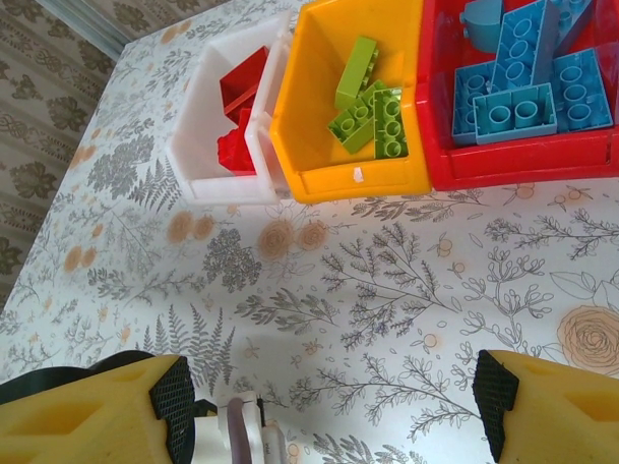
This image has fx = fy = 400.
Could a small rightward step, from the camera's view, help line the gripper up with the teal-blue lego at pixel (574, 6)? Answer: Yes.
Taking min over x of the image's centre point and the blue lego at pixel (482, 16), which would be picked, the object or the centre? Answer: The centre.
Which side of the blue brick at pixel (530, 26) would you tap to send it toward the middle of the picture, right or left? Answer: Right.
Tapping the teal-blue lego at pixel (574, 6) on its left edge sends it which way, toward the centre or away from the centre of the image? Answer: Away from the centre.
